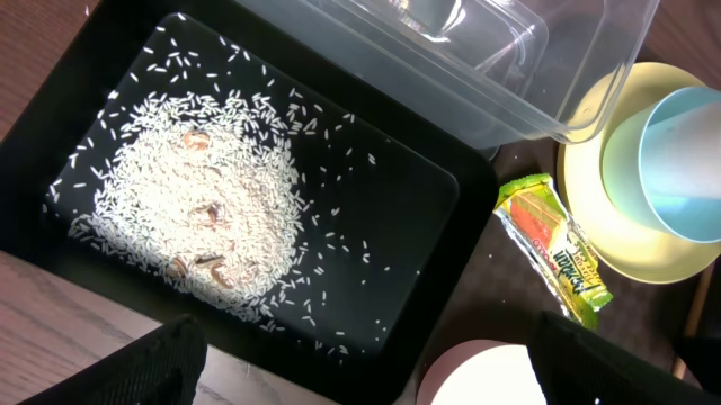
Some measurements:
Carrying the black tray at (x=417, y=200) to the snack wrapper means a horizontal move to the right in the frame.
Which way the black tray at (x=417, y=200) moves to reach the yellow plate at (x=651, y=257), left or right in the image: right.
